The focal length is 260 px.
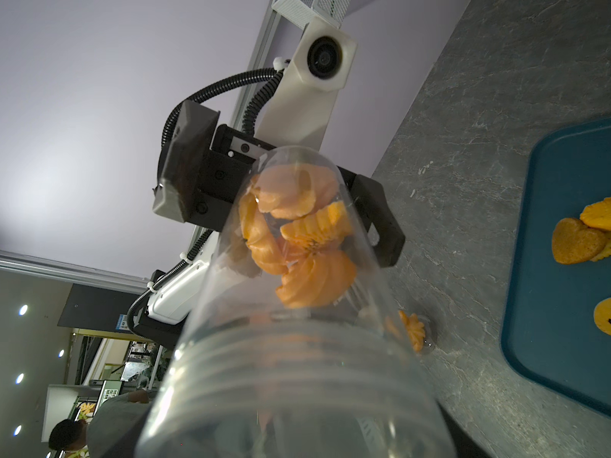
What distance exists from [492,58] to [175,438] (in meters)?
0.656

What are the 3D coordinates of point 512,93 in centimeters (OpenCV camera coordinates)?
(33.8, -20.9, 43.7)

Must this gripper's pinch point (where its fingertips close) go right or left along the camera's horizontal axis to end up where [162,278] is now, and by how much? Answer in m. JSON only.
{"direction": "left", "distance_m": 0.192}

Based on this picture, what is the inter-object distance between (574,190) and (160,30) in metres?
0.712

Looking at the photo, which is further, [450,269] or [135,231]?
[135,231]

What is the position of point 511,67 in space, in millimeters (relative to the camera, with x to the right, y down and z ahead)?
(348, -255, 449)

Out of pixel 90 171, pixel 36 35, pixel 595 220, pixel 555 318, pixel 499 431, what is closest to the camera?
pixel 595 220

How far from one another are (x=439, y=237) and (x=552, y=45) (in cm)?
31.4

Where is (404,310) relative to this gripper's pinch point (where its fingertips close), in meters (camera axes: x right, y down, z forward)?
(0.195, 0.098, 0.419)

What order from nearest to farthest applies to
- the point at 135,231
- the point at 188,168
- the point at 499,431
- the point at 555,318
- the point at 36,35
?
1. the point at 188,168
2. the point at 555,318
3. the point at 499,431
4. the point at 36,35
5. the point at 135,231

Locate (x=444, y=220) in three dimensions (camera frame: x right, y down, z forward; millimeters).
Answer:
(254, -15, 489)

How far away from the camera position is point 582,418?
11.52 inches

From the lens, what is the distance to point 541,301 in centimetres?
34.0

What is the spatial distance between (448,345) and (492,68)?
1.510 feet

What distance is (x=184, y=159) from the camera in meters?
0.120

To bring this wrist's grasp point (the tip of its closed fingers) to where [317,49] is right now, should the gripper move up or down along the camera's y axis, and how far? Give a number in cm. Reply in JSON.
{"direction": "up", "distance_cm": 13.8}

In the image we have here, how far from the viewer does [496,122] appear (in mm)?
449

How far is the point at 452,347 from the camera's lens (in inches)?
16.60

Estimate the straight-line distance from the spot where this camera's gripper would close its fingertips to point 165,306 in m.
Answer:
0.297

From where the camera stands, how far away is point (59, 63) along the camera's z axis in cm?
46.2

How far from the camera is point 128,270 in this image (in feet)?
2.259

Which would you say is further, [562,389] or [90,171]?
[90,171]

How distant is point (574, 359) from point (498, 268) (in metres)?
0.121

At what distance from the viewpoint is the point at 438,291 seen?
465mm

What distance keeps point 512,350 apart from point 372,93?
535mm

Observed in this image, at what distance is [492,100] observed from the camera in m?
0.465
